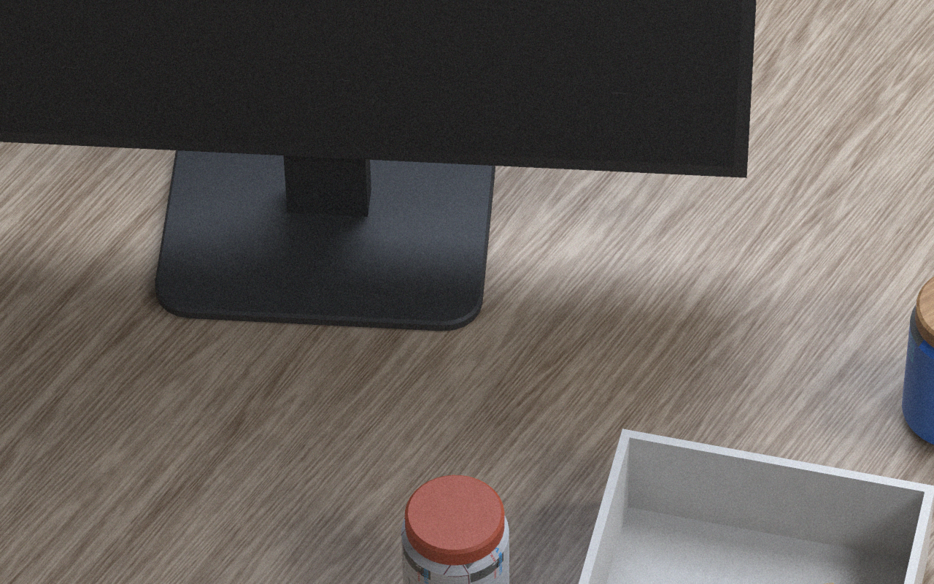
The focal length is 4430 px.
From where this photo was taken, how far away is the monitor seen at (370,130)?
2.92 metres
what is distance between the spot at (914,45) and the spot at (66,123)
0.61 metres
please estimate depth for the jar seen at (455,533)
2.67 metres
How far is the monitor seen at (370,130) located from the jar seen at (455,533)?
0.36 metres
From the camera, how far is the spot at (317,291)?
2.96 metres
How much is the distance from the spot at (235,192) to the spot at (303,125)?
0.12 metres
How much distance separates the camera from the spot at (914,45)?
3.11 metres
